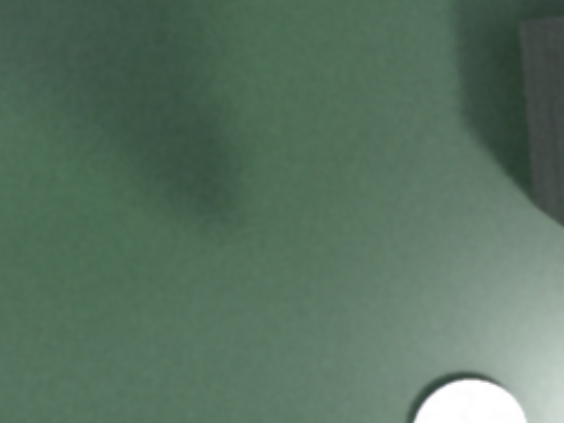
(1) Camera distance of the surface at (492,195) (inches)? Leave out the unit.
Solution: 8.2
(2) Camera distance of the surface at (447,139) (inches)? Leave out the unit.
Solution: 8.1
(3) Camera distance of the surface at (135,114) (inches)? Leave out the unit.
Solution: 8.0
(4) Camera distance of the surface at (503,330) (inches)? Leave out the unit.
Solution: 8.4
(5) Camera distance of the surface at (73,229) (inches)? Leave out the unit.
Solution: 8.1
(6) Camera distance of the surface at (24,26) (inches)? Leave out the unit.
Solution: 7.8
